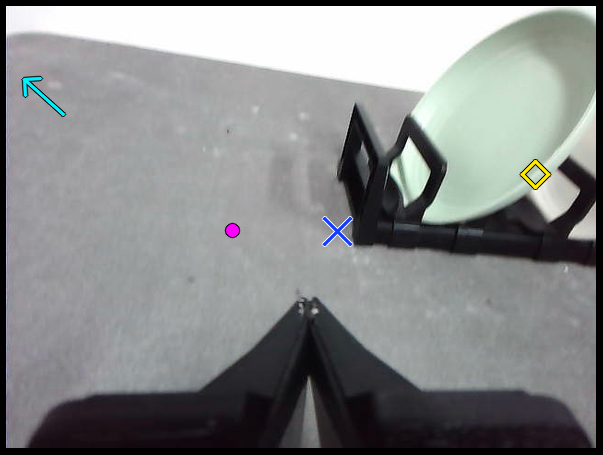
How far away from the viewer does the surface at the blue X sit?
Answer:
359 millimeters.
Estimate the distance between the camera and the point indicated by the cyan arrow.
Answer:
502 millimeters.
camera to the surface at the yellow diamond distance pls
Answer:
276 millimeters.
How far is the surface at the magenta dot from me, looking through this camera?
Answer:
335 millimeters.
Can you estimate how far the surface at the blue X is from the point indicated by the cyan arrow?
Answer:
431 millimeters.
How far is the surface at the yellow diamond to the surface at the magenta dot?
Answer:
221 millimeters.
